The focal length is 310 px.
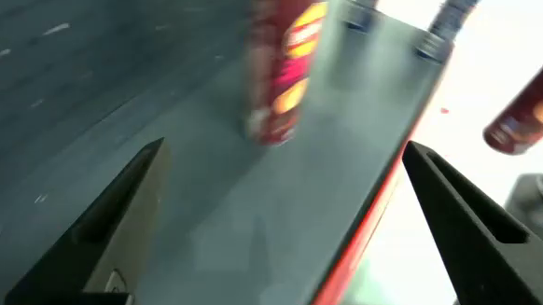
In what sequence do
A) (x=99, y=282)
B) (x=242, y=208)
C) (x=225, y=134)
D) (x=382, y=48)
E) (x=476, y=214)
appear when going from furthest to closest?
1. (x=382, y=48)
2. (x=225, y=134)
3. (x=242, y=208)
4. (x=476, y=214)
5. (x=99, y=282)

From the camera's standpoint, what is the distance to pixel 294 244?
32.5cm

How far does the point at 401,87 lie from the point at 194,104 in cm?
32.7

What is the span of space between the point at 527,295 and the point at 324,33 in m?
0.576

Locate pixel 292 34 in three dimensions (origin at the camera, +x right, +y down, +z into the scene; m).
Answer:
(0.019, -0.105, 0.280)

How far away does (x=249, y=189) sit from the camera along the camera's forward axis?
365 mm

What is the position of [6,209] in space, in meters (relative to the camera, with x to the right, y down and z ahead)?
(-0.261, 0.056, 0.293)

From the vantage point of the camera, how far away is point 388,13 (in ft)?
2.071

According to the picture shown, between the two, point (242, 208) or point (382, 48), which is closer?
point (242, 208)

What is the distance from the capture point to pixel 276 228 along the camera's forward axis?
1.100 ft

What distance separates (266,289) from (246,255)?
0.130 feet

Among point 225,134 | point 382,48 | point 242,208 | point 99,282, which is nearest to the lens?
point 99,282

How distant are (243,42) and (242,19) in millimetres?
39

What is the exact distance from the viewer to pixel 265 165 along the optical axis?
388mm

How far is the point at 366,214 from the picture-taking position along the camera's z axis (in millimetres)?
353

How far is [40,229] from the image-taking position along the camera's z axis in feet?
1.044

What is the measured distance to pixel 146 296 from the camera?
0.284m

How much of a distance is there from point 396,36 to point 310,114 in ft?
0.927

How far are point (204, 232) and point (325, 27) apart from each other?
1.493 feet

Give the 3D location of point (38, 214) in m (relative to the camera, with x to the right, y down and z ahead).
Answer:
(-0.254, 0.067, 0.325)

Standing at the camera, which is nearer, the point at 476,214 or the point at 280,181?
the point at 476,214

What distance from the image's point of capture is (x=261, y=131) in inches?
15.32

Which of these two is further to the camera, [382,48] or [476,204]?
[382,48]
